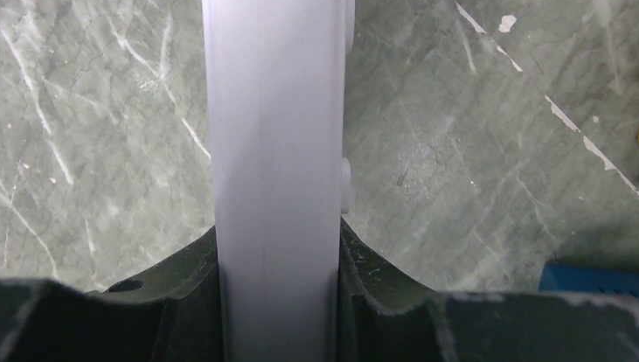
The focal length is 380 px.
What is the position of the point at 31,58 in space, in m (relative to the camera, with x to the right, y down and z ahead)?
(-0.140, -0.060, 0.176)

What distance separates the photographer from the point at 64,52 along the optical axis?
0.571ft

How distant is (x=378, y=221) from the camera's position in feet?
0.656

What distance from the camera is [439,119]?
0.581 ft

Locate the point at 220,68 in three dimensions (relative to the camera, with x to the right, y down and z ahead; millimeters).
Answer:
(-20, -23, 76)

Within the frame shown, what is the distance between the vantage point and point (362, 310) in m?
0.066

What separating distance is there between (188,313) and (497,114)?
15.9 centimetres

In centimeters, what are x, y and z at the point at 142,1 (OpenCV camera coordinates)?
(-7.9, -8.0, 16.3)

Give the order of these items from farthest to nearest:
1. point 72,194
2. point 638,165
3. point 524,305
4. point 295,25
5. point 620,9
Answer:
point 72,194
point 638,165
point 620,9
point 295,25
point 524,305

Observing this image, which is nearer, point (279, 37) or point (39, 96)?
point (279, 37)

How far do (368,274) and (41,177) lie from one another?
20.3 cm

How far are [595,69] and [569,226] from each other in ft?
0.253

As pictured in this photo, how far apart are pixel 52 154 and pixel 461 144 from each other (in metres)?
0.212

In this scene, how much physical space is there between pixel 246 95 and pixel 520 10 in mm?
137

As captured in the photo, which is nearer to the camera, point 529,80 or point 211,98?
point 211,98

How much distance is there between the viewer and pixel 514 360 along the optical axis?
0.032 meters

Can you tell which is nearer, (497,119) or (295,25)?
(295,25)

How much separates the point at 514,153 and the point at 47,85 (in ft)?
0.757

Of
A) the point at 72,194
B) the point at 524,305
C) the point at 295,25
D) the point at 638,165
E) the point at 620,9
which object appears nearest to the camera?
the point at 524,305

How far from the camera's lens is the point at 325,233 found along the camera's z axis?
88 millimetres

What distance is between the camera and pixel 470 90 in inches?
6.73

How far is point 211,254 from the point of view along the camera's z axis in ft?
0.311

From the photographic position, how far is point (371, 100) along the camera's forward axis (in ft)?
0.575
